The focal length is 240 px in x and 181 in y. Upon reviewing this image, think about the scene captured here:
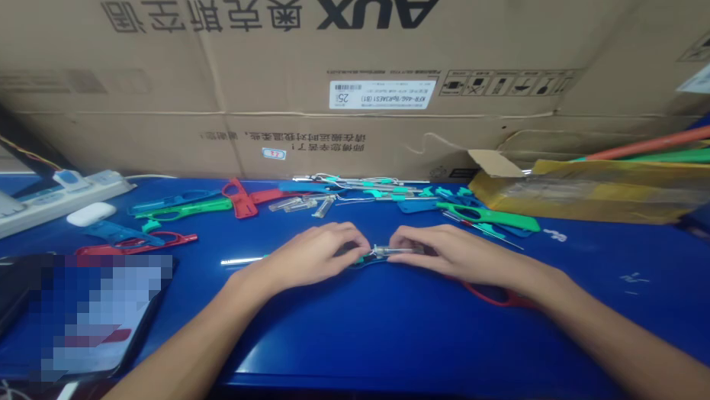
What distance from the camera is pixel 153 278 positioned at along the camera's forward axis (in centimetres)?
26.9

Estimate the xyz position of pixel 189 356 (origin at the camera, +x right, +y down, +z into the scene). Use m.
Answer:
(-0.132, 0.166, 0.176)

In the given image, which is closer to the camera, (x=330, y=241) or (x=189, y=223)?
(x=330, y=241)

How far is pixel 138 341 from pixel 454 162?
21.91 inches

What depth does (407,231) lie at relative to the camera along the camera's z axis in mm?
296

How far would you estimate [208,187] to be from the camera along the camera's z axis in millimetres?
433

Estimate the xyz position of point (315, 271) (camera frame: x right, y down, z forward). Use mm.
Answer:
(-41, 97, 246)

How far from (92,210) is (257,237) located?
28.8 centimetres

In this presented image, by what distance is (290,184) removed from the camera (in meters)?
0.459

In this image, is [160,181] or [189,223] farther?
[160,181]

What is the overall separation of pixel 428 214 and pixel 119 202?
54.0 centimetres

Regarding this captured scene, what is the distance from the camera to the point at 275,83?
167.0 cm

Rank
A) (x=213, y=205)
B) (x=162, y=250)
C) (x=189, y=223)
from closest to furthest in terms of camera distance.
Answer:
(x=162, y=250) → (x=189, y=223) → (x=213, y=205)

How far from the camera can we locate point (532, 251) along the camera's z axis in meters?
0.398

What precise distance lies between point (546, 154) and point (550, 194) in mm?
124

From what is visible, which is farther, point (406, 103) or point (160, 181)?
point (160, 181)

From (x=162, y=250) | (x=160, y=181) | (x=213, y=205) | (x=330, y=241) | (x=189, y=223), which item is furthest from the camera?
(x=160, y=181)

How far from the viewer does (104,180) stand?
14.97 inches

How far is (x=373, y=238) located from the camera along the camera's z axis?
374 mm

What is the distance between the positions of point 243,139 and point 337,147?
16.7 cm

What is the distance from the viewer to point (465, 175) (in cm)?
52.4

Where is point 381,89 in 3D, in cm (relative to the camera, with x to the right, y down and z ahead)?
(3.4, -20.6, 35.6)

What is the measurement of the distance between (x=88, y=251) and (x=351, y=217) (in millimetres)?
386
